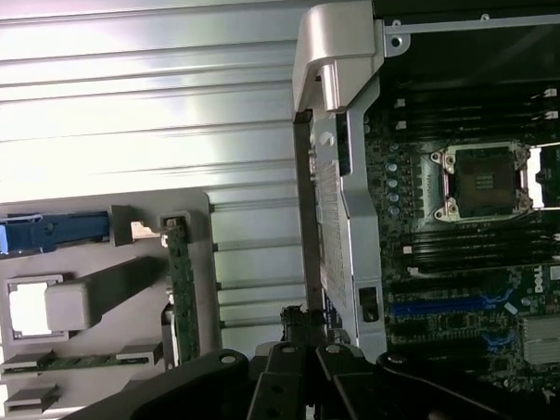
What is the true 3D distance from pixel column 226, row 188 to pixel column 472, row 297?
26.4 centimeters.

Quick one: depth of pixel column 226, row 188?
36.8 centimeters.

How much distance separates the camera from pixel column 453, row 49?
24.0 centimeters.

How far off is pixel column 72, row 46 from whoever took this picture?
36.5 centimeters.

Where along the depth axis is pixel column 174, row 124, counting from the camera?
36.7 centimeters.

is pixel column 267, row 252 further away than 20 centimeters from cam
Yes.

